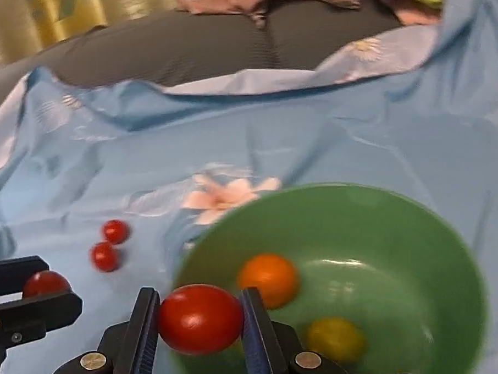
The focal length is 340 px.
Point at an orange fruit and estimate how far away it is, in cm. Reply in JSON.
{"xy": [272, 275], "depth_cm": 25.1}
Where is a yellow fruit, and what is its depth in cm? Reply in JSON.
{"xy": [333, 337], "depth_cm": 20.1}
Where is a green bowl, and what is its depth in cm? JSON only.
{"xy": [376, 260], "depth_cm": 25.2}
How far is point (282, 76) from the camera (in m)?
0.548
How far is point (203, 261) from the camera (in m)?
0.246
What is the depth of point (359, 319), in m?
0.232
